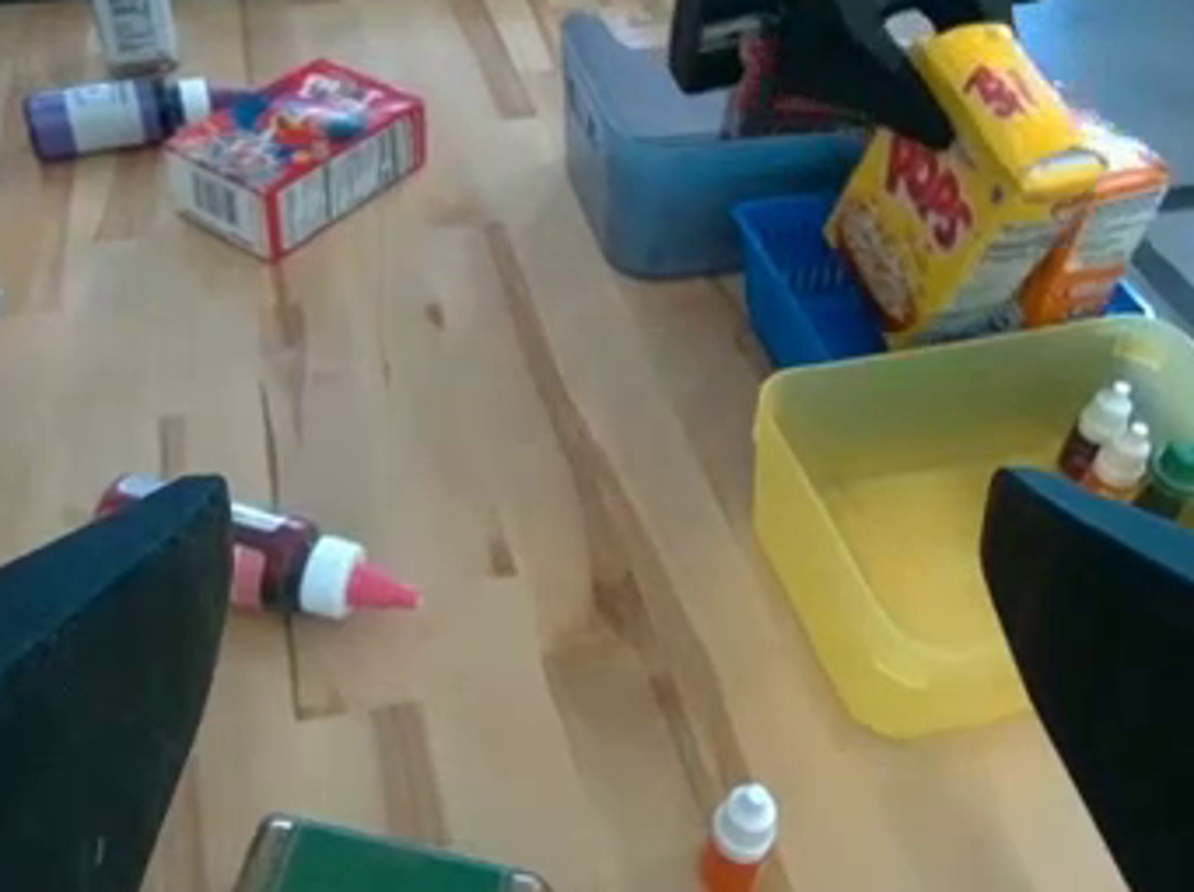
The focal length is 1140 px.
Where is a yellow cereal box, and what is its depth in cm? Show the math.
Position in the image: (982, 162)
Opposite edges: (887, 326), (1032, 66)
Span in pixels = √((1032 − 887)² + (326 − 66)²) = 298 px
Actual span ≈ 11.5 cm
Depth = focal length × actual span ÷ span in pixels = 1140 × 11.5 ÷ 298 = 44.0 cm
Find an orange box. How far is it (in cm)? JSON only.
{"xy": [1108, 232], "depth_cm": 43.9}
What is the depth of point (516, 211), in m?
0.604
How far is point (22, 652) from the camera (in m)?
0.070
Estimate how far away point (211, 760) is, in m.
0.370
